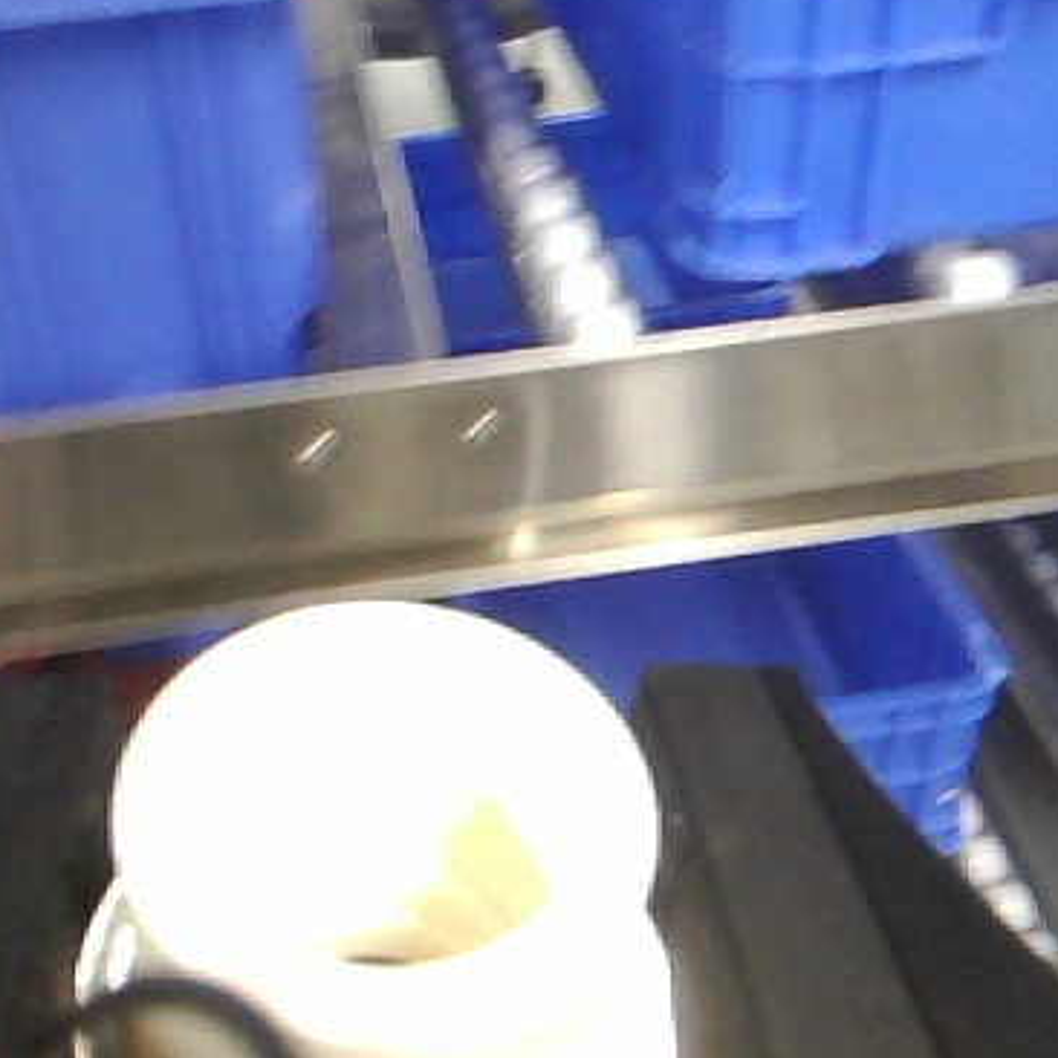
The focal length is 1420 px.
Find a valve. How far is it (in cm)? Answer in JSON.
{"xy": [383, 810], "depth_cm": 11.3}
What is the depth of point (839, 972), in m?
0.08
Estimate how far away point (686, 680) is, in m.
0.11
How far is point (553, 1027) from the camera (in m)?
0.10
